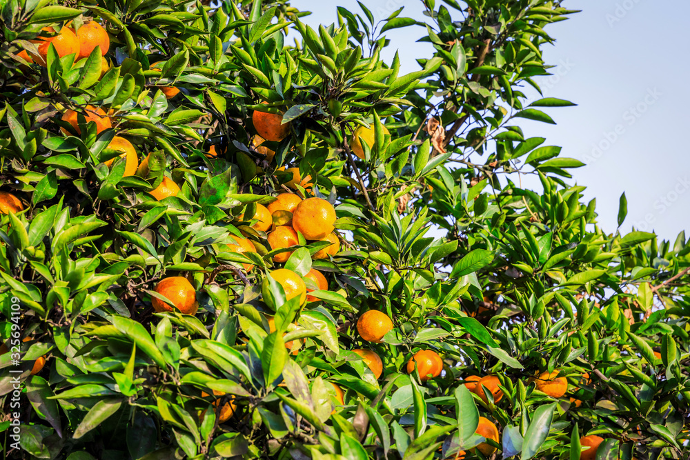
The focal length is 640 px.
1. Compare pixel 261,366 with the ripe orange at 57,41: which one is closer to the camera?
Pretty sure it's pixel 261,366.
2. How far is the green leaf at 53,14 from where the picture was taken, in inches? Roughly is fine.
Roughly 39 in.
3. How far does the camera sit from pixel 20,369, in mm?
Its depth is about 918 mm.
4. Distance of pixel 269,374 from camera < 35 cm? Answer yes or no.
No
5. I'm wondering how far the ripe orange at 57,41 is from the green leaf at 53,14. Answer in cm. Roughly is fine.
Around 9 cm, point to point.
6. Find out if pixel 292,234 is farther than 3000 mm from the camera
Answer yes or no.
No
